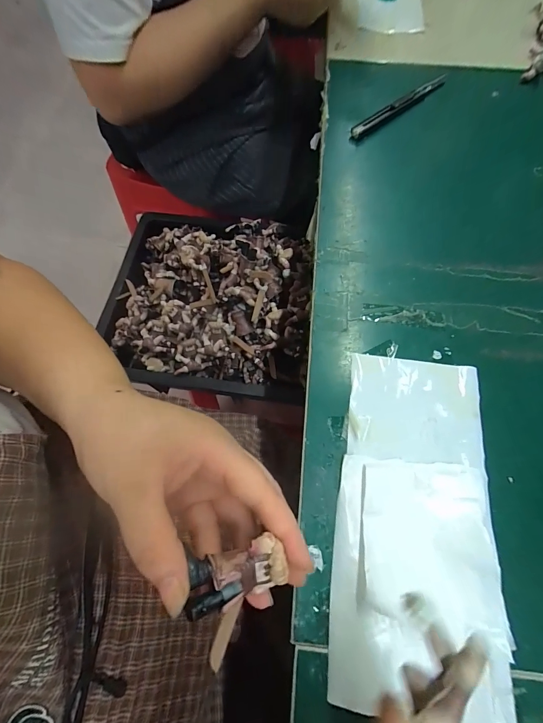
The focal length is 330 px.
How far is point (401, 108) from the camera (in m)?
0.39
